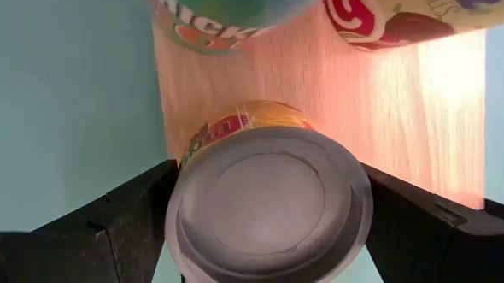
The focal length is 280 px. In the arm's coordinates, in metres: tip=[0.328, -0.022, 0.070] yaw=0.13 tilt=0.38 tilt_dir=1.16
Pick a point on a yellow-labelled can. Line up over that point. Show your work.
Yellow-labelled can: at (267, 206)
Where the gripper would land: (269, 176)
Error right in the picture ≈ -0.004 m
Error up in the picture ≈ -0.008 m
Picture right, in the arm's axes = (cos(yaw), sin(yaw)) = (cos(0.13), sin(0.13)) = (0.992, 0.130)
Picture up, in the arm's axes = (-sin(yaw), cos(yaw)) = (-0.130, 0.992)
Move = error right · picture right + error up · picture up = -0.004 · (0.992, 0.130) + (-0.008) · (-0.130, 0.992) = (-0.003, -0.008) m
New position = tip + move = (0.328, -0.022) + (-0.003, -0.008) = (0.325, -0.030) m
Length of the move = √((-0.003)² + (-0.008)²) = 0.009 m
Already lined up (within 0.02 m)? 0.009 < 0.02, so yes
